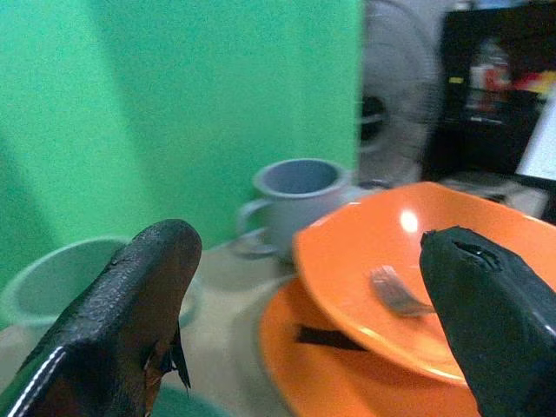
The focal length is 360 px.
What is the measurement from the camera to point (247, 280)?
0.33m

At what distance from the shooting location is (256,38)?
0.31 m

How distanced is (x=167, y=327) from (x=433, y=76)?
0.84 metres

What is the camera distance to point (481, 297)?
73 mm

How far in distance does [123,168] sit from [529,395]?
294mm

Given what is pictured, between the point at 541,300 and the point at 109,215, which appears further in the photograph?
the point at 109,215

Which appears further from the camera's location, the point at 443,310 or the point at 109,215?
the point at 109,215

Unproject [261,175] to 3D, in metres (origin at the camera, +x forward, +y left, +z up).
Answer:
(0.329, 0.017, 0.032)

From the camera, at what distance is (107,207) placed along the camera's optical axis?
0.30 meters

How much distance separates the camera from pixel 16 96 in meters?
0.24

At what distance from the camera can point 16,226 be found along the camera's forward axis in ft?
0.87

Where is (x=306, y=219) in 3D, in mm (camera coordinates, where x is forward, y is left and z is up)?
(299, -22, -7)

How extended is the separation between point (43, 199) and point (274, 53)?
226 mm

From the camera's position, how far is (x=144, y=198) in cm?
31.0

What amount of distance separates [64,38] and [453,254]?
0.27 meters

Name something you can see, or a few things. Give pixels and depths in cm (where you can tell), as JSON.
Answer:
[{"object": "grey mug", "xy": [295, 195]}, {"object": "orange bowl", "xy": [409, 286], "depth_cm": 28.0}]

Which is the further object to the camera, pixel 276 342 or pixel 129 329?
pixel 276 342

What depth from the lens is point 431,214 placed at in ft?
0.99
